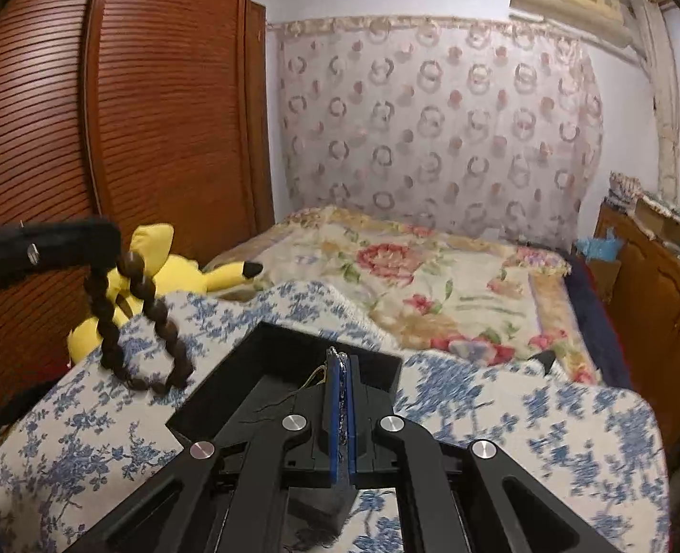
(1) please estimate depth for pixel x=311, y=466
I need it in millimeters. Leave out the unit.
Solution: 64
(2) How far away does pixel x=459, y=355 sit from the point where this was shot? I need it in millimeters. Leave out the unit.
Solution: 621
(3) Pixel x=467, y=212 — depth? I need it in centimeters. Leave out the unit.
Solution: 186.2
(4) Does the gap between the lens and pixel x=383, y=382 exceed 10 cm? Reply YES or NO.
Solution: YES
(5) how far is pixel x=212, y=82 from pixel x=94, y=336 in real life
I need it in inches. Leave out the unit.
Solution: 38.9
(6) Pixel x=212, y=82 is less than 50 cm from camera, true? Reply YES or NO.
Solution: NO
